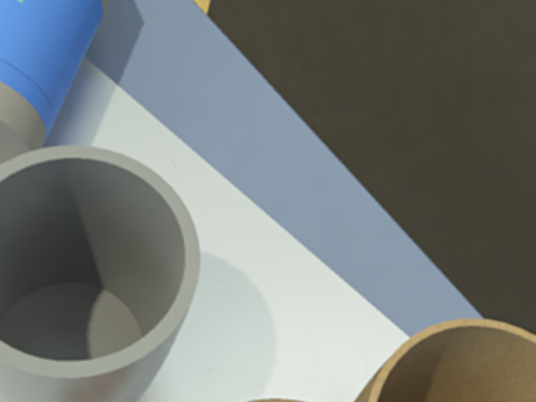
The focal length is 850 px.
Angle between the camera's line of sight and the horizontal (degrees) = 59
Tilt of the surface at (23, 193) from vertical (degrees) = 1
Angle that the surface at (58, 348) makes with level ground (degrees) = 0
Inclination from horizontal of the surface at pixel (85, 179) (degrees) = 89
